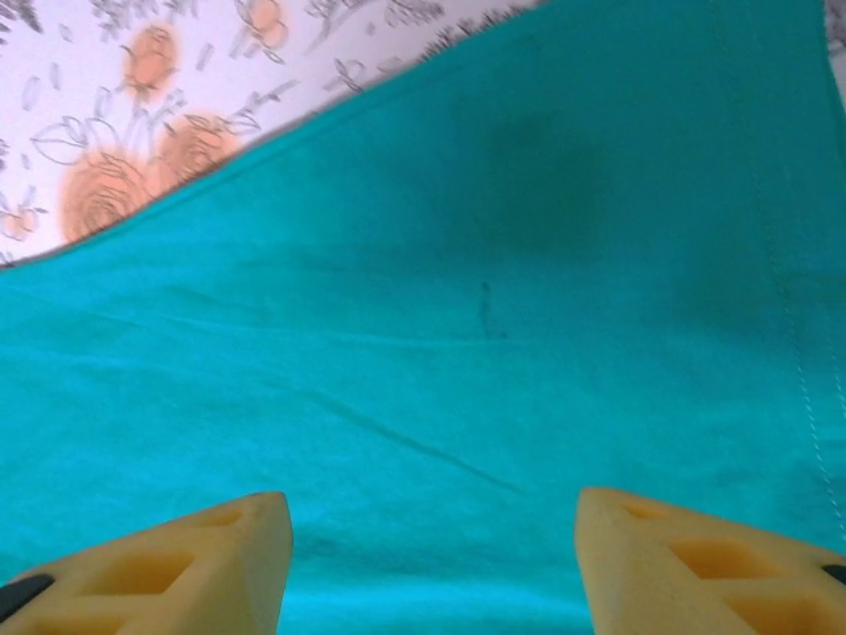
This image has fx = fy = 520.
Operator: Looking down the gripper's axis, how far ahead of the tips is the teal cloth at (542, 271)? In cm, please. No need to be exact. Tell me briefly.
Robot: Looks like 6 centimetres.
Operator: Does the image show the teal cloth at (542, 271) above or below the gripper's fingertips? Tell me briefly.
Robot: The teal cloth at (542, 271) appears above the gripper's fingertips in the image.
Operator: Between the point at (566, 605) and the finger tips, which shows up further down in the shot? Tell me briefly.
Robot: The point at (566, 605) is further down in the shot.
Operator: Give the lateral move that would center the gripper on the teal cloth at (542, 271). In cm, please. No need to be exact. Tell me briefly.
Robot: About 3 centimetres right.
